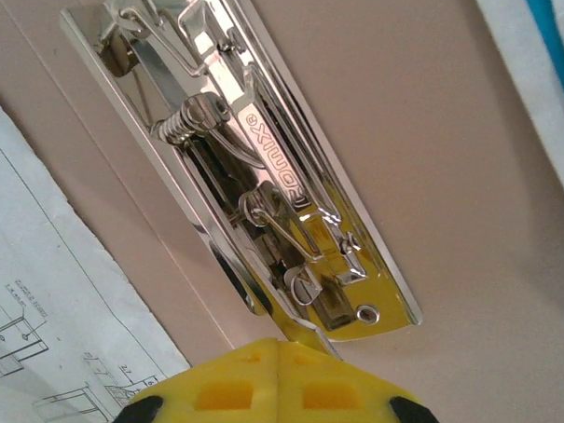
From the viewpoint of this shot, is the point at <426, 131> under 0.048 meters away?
No.

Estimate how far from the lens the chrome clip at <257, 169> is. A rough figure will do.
0.09 meters.

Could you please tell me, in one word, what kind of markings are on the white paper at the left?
Lines

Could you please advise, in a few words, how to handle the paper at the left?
Gently, to avoid creasing or tearing.

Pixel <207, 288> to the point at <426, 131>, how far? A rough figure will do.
0.07 meters.

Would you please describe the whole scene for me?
A shiny metal mechanism with springs and levers lies on a plain beige-pink surface, with yellow gripper fingers reaching in from the bottom edge. White paper with drawings on it is at the left, and something white and blue shows at the upper right.

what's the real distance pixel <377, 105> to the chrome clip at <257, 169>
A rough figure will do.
0.03 meters.

